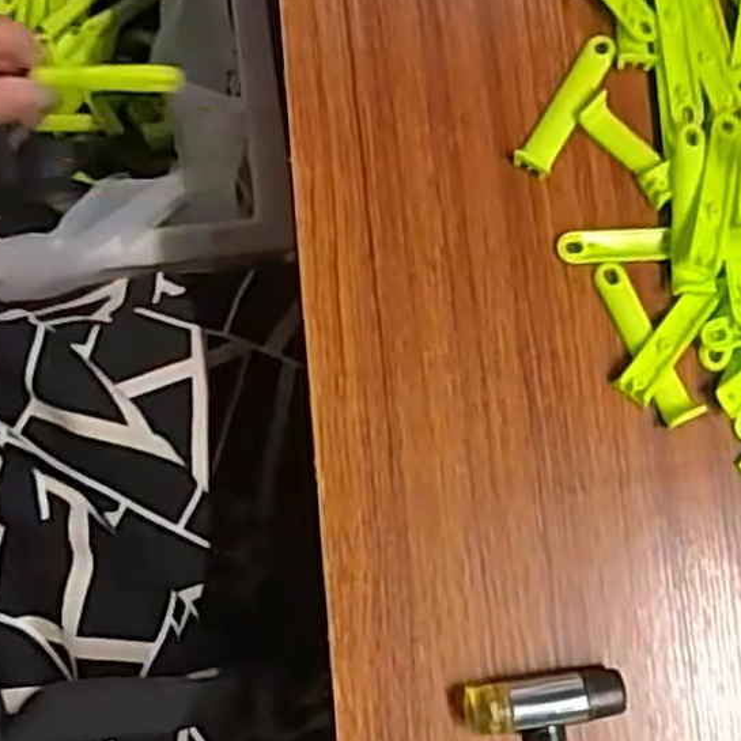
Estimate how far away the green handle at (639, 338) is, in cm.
41.1
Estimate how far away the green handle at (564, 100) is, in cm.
43.0
